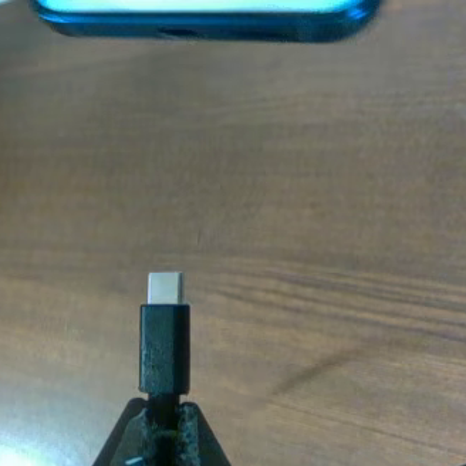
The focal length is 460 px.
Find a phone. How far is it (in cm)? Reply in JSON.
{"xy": [246, 20], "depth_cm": 8.6}
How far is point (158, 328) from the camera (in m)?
0.096
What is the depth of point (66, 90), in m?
0.568
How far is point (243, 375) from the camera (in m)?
0.350
